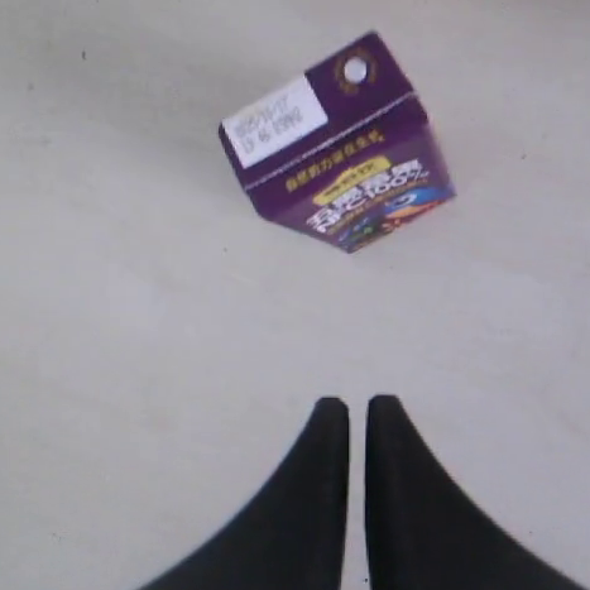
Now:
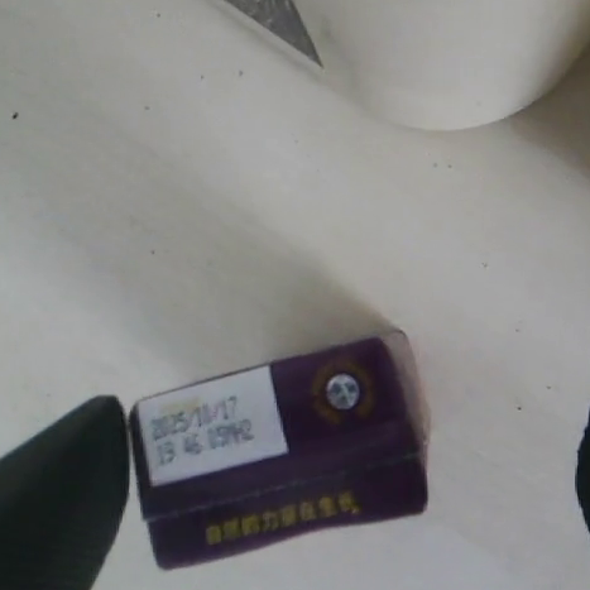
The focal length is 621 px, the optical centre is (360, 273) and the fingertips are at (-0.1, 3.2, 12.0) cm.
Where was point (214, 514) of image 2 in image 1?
[289, 172]
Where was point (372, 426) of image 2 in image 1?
[379, 86]
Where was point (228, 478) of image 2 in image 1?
[293, 148]
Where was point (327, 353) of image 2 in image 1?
[340, 52]
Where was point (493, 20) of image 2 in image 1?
out of view
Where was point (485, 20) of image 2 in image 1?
out of view
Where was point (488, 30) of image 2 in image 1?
out of view
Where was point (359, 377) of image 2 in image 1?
[364, 57]
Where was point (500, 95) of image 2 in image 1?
out of view
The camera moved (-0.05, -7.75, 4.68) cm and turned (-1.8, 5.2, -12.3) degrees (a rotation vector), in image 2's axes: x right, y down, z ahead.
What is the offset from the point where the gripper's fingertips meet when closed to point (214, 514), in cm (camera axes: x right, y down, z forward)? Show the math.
Match in image 1: (289, 172)
Lens distortion: small
Corrected for the turn = (289, 172) rotated by (1.8, -5.2, 12.3) degrees = (257, 131)
Parallax in y = 131 - 514 = -383 px
Pixels from centre = 131 - 273 = -142 px
Depth = (focal length * move down - pixels from centre * move ahead) / parallax = (621 * (-7.75) - (-142) * 4.68) / (-383) = (-4812.75 - (-664.56)) / (-383) = -4148.19 / (-383) = 10.8 cm
Right of the camera = (x - centre x) * depth / focal length = (214 - 360) * 10.8 / 621 = -2.5 cm
Down from the camera = (y - centre y) * depth / focal length = (514 - 273) * 10.8 / 621 = 4.2 cm
From the fingertips = (right, down, depth) - fingertips = (-2.5, 4.2, 10.8) - (-0.1, 3.2, 12.0) = (-2.4, 1.0, -1.2) cm
Between the fingers? maybe
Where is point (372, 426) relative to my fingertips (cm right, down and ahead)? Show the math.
Match in image 1: (379, 86)
Lens distortion: small
Corrected for the turn = (379, 86) rotated by (1.8, -5.2, 12.3) degrees = (365, 67)
Parallax in y = 67 - 426 = -359 px
Pixels from centre = 67 - 273 = -206 px
Depth = (focal length * move down - pixels from centre * move ahead) / parallax = (621 * (-7.75) - (-206) * 4.68) / (-359) = (-4812.75 - (-964.08)) / (-359) = -3848.67 / (-359) = 10.7 cm
Right of the camera = (x - centre x) * depth / focal length = (372 - 360) * 10.7 / 621 = 0.2 cm
Down from the camera = (y - centre y) * depth / focal length = (426 - 273) * 10.7 / 621 = 2.6 cm
From the fingertips = (right, down, depth) - fingertips = (0.2, 2.6, 10.7) - (-0.1, 3.2, 12.0) = (0.3, -0.6, -1.3) cm
Between the fingers? yes
